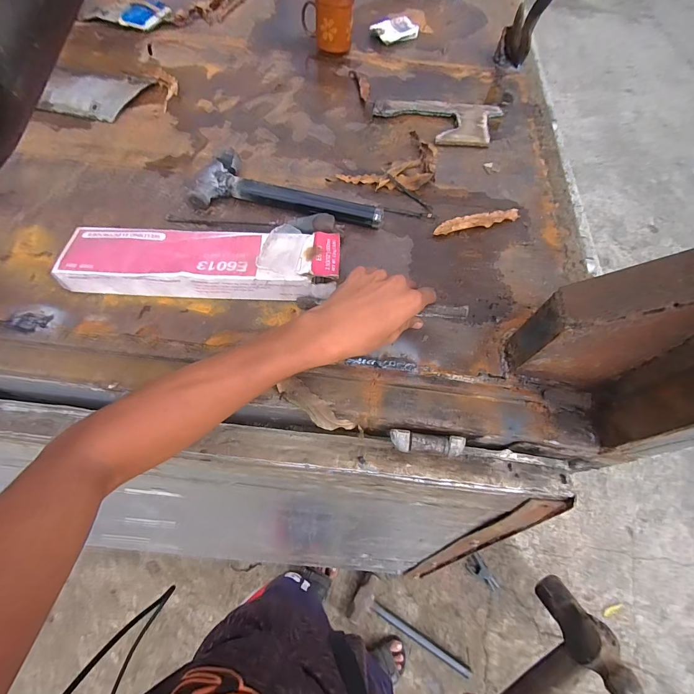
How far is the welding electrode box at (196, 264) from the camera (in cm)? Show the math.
Opposite edges: (55, 262), (340, 266)
Real size ≈ 35.7 cm
Size in pixels = √((340 - 55)² + (266 - 262)²) = 285 px
Focal length ≈ 350 px
Distance = focal length × real size / size in pixels = 350 × 35.7 / 285 = 43.8 cm
